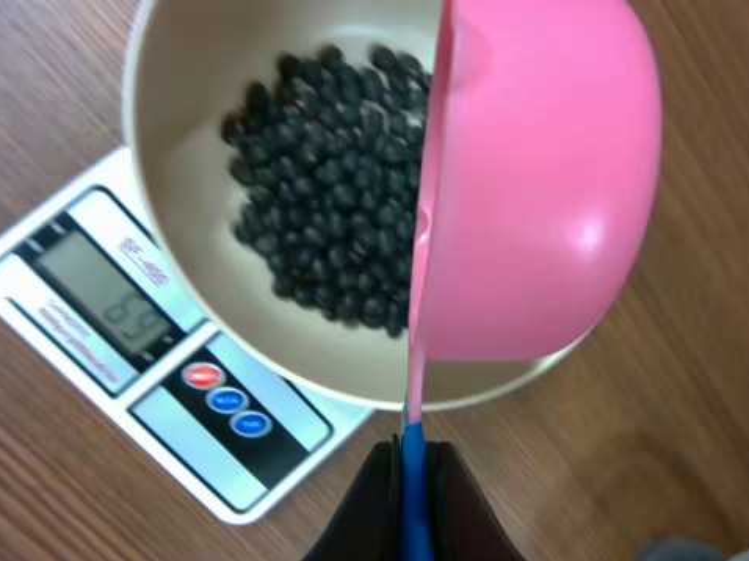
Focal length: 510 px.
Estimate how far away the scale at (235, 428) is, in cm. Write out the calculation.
True span ≈ 15.3 cm
Opposite edges: (38, 206), (297, 484)
Span in pixels = √((297 − 38)² + (484 − 206)²) = 380 px
Depth = focal length × true span ÷ span in pixels = 510 × 15.3 ÷ 380 = 20.5 cm
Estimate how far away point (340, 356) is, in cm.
17.4
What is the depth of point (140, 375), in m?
0.205
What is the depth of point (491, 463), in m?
0.277
